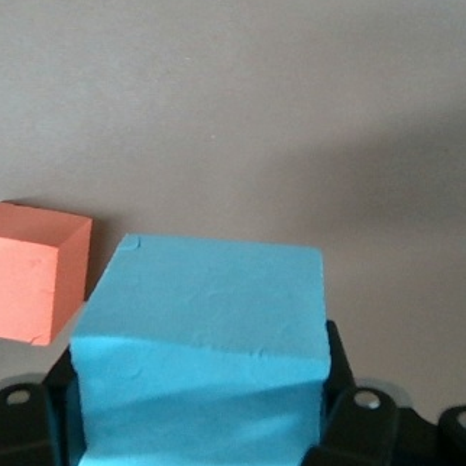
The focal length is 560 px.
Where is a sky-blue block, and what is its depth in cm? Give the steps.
Location: (200, 349)
Edges: (74, 363), (329, 363)
Apparent size = 329 − 74 = 255 px
Actual size ≈ 5.8 cm
Depth = focal length × actual size / apparent size = 560 × 5.8 / 255 = 12.7 cm
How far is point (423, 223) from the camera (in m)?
0.353
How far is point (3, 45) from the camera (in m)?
0.345
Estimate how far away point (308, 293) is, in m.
0.152
